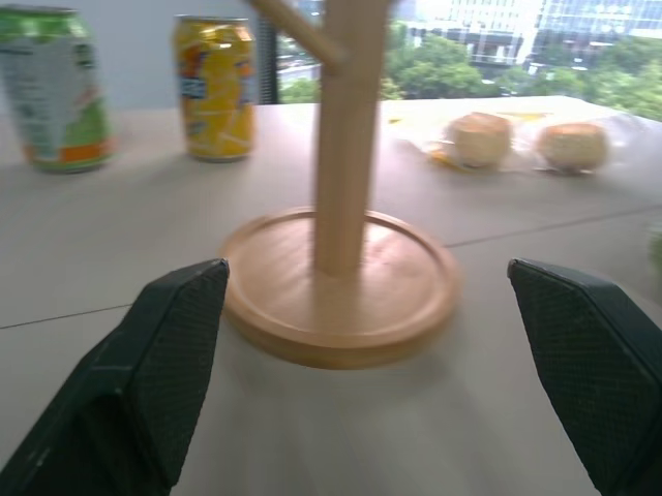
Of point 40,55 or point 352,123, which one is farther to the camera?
point 40,55

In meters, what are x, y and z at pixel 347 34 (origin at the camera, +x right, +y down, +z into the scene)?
(0.005, -0.073, 0.137)

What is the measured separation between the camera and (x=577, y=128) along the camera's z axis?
38.7 centimetres

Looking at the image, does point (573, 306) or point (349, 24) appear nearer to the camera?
point (573, 306)

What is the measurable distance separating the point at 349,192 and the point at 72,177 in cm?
25.0

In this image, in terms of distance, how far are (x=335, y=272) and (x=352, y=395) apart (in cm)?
6.3

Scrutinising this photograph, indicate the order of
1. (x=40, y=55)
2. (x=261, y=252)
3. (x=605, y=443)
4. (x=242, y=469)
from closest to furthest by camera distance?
1. (x=605, y=443)
2. (x=242, y=469)
3. (x=261, y=252)
4. (x=40, y=55)

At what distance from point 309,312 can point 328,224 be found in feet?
0.131

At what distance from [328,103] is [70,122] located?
0.242 metres

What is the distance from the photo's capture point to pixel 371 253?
21.6cm

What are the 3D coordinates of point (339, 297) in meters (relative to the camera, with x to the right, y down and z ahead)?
(0.004, 0.020, 0.183)

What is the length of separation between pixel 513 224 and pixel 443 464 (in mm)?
206

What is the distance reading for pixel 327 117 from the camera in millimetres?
156

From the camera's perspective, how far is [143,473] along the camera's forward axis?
64 millimetres

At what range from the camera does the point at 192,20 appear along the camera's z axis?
310mm

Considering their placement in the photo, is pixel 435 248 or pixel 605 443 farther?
pixel 435 248

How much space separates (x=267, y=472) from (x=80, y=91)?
11.72 inches

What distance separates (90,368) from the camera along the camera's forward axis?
5.9cm

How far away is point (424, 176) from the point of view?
1.188ft

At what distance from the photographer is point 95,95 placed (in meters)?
0.304

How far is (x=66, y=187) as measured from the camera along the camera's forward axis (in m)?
0.295

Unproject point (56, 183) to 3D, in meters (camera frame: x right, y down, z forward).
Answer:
(-0.203, -0.050, 0.300)

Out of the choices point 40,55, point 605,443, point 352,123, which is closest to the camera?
point 605,443
